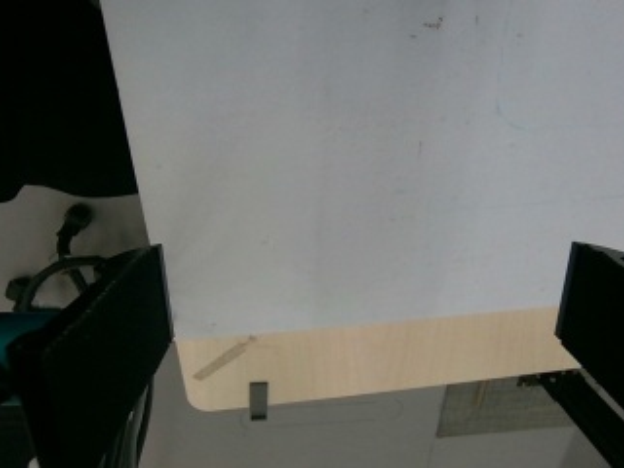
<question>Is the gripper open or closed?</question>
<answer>The gripper is open, with its two fingers wide apart.</answer>
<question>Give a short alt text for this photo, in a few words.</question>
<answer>Empty pale surface between dark gripper fingers</answer>
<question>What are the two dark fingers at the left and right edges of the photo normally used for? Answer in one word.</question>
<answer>Gripping</answer>
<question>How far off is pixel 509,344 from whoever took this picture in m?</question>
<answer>0.492 meters</answer>
